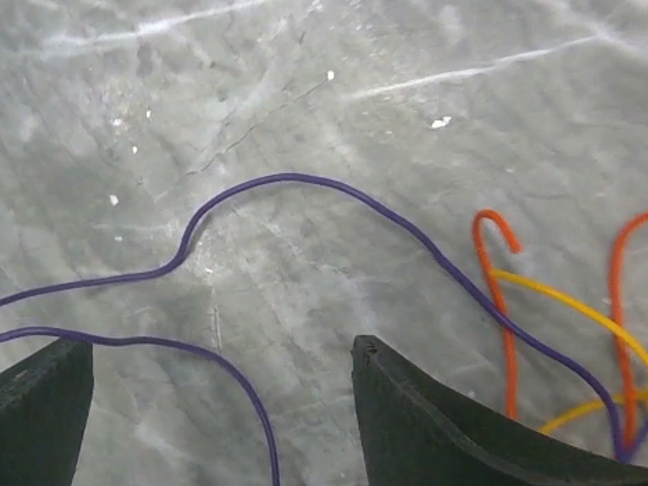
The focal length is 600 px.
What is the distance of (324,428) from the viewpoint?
0.534 ft

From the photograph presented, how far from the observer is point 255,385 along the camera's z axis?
16.4 centimetres

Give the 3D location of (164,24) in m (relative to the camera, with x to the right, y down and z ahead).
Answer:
(-0.043, -0.059, 0.160)

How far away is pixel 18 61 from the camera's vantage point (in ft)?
0.545

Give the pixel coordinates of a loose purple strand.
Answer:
(249, 184)

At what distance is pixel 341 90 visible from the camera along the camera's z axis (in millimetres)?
155

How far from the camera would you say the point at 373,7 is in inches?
6.02

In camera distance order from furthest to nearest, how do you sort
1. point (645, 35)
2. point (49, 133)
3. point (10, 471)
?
point (49, 133) > point (645, 35) > point (10, 471)

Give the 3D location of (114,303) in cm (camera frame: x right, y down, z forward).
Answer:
(-6.1, 1.8, 16.8)

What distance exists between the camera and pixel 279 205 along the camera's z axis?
0.524ft

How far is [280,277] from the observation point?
6.34 inches

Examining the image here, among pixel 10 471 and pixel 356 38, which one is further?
pixel 356 38

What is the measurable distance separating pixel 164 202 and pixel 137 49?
4.2cm

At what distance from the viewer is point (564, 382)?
0.154 metres

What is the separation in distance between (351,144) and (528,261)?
0.052 meters

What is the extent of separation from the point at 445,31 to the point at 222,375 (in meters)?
0.106

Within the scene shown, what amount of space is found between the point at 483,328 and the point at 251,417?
0.066 meters

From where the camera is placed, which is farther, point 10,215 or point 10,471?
point 10,215
